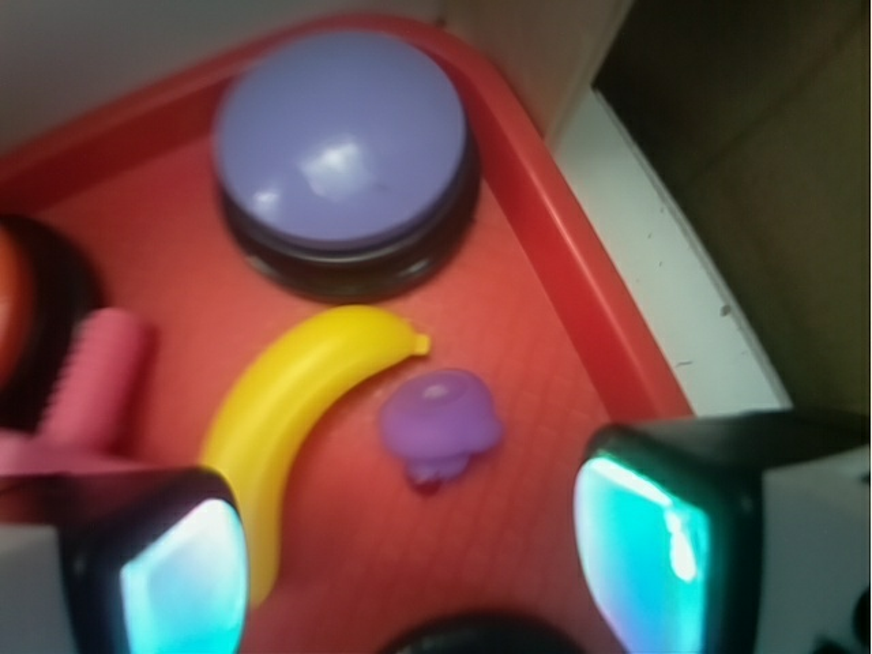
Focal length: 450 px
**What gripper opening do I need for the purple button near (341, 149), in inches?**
About 2.8 inches, judging by the image.

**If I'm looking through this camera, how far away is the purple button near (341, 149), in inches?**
4.8 inches or so.

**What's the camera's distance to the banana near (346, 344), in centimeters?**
Maybe 12.4 centimeters.

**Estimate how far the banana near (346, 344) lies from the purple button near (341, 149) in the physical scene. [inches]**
~2.1 inches

